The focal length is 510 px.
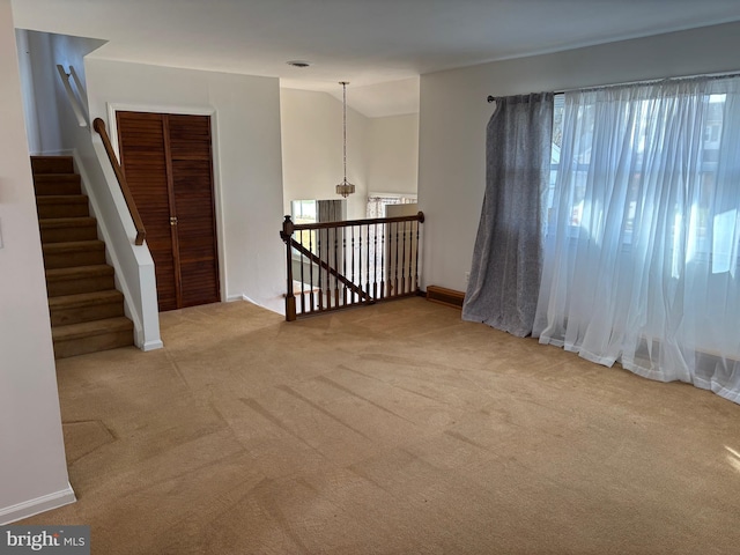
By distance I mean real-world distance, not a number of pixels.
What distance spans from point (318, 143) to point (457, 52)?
4031 millimetres

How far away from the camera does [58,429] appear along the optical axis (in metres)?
2.19

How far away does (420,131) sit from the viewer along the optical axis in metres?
5.54

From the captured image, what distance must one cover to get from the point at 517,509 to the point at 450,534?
0.35 m

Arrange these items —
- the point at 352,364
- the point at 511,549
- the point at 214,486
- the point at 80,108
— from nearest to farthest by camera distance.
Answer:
1. the point at 511,549
2. the point at 214,486
3. the point at 352,364
4. the point at 80,108

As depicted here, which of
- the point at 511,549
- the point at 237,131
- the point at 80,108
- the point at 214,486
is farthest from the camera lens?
the point at 237,131

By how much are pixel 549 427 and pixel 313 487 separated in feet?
4.62

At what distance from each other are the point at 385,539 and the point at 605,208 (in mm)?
2975

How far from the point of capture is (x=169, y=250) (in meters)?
5.43

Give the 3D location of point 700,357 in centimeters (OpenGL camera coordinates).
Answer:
(227, -55, -354)

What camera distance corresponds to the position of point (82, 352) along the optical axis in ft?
13.3

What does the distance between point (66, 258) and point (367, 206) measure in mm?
5297

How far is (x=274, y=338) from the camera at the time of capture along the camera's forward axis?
14.6 ft

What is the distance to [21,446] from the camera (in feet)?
6.95

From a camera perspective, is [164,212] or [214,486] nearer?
[214,486]

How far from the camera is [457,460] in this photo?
102 inches

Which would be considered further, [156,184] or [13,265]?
[156,184]

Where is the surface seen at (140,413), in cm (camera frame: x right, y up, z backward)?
(-138, -81, -308)

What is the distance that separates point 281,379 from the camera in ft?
11.7

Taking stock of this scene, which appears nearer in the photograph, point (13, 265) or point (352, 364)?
point (13, 265)

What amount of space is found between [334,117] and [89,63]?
160 inches

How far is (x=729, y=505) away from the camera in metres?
2.26

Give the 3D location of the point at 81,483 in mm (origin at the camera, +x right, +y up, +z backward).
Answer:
(-1335, -955, -2381)
